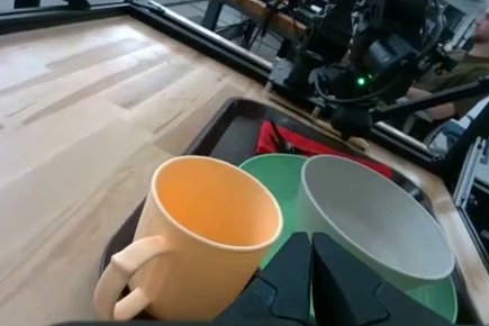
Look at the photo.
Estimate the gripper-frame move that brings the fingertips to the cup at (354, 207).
Right: 3.0 inches, down: 4.5 inches and forward: 12.1 inches
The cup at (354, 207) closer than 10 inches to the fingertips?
Nope
